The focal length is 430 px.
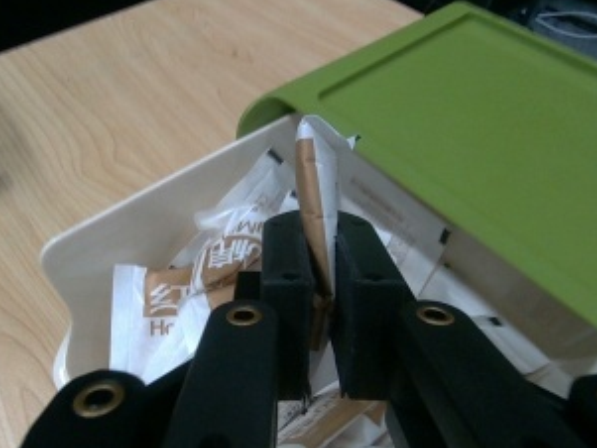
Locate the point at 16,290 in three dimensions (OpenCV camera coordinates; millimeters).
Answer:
(-169, 40, 247)

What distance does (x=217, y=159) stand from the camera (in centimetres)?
16.4

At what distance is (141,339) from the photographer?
0.530 ft

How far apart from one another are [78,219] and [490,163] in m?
0.26

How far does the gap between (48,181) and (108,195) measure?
4.8cm

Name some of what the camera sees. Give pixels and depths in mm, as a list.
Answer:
- green lid [524, 165]: 155 mm
- sachet [314, 205]: 103 mm
- white box [112, 226]: 151 mm

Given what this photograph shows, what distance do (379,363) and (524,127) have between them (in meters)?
0.13

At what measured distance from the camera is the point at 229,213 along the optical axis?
165mm

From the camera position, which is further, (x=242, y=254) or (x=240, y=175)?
(x=240, y=175)

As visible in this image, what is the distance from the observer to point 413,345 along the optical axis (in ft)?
0.23

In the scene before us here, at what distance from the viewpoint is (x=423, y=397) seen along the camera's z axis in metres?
0.07

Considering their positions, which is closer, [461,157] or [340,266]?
[340,266]

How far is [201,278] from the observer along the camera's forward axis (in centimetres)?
16.0

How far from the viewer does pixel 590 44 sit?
1.58m

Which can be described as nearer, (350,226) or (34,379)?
(350,226)

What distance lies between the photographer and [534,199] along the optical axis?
145mm

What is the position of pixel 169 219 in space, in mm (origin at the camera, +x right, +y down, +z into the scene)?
(-51, -2, 166)

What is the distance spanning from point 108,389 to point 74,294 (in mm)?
116
